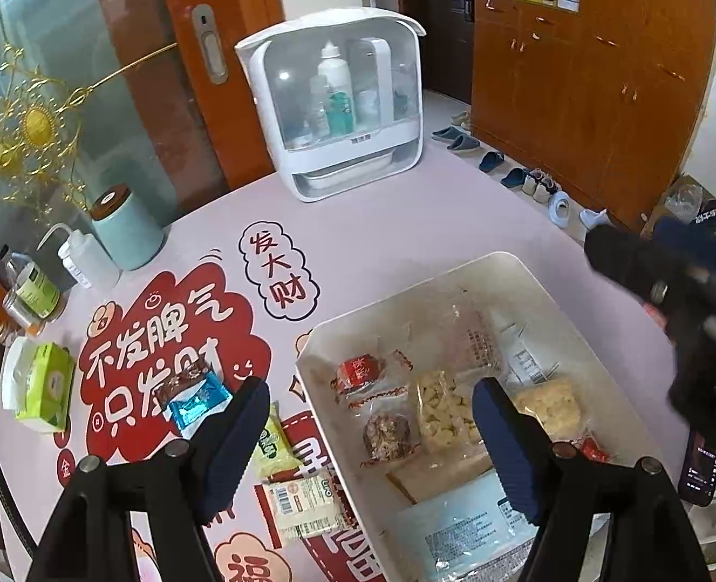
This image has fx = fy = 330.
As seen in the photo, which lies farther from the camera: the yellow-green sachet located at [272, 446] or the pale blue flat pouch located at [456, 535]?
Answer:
The yellow-green sachet is farther.
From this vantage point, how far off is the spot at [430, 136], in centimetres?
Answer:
It's about 212.4 centimetres away.
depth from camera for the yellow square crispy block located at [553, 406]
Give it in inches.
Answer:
Maybe 10.0 inches.
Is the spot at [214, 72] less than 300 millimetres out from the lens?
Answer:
no
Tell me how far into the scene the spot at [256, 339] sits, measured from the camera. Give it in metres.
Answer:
0.400 metres, roughly.
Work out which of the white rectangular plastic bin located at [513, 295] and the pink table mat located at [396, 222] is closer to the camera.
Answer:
The white rectangular plastic bin is closer.
